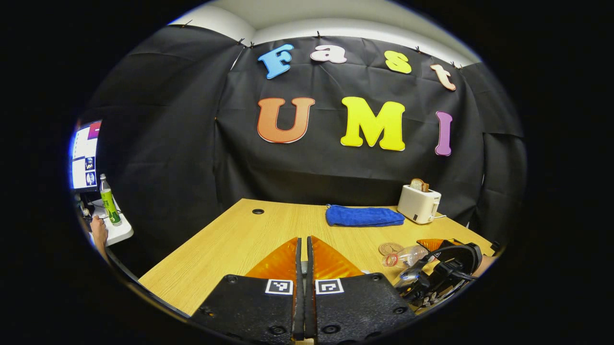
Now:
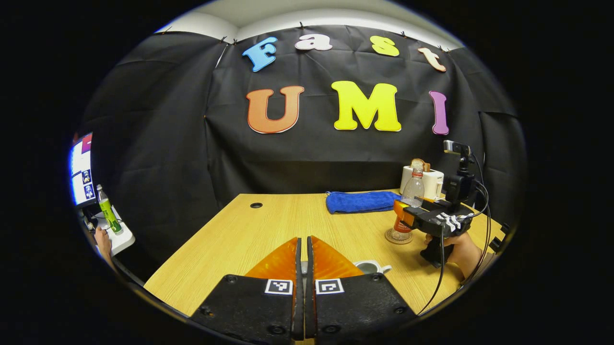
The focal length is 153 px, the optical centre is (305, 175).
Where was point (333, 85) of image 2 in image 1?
[343, 100]
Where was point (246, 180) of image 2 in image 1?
[249, 186]
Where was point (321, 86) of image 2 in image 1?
[332, 101]
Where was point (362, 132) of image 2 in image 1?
[367, 150]
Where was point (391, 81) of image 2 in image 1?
[400, 99]
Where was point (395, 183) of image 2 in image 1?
[394, 201]
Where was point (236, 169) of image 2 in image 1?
[240, 174]
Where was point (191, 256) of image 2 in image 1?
[191, 255]
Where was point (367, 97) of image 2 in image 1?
[375, 114]
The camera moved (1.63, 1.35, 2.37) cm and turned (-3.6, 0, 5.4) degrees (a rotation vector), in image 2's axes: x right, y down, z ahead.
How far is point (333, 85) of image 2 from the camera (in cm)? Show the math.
In image 1: (343, 100)
Lens distortion: too large to triangulate
Estimated depth ≈ 63.0 cm
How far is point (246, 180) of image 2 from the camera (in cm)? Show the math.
In image 1: (249, 186)
Lens distortion: small
With the camera's turn undone = (249, 186) rotated by (3.6, 0, -5.4) degrees = (250, 182)
Shift in x = 250 - 246 = 4 px, too small to triangulate
Estimated depth ≈ 75.9 cm
